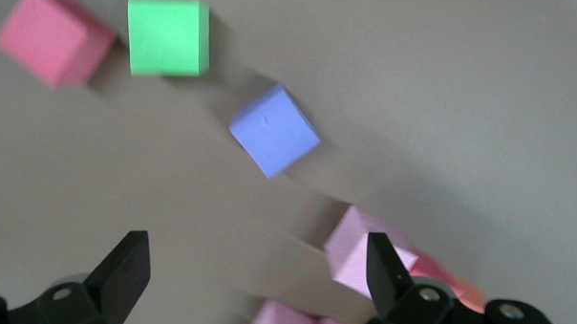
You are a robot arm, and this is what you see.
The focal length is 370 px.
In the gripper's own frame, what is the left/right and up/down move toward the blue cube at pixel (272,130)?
Right 0.3 cm, then up 3.2 cm.
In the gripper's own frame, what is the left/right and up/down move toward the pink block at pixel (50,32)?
Left 18.8 cm, then up 11.7 cm.
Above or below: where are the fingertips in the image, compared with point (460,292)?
Above.
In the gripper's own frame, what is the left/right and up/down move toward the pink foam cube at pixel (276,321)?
Right 0.5 cm, then down 18.6 cm.
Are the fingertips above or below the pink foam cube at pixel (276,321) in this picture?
Above.
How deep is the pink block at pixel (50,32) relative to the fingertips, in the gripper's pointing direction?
Approx. 16.1 cm.
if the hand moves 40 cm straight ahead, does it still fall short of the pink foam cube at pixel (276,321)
No.
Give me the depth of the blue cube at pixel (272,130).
Approx. 33.4 cm.
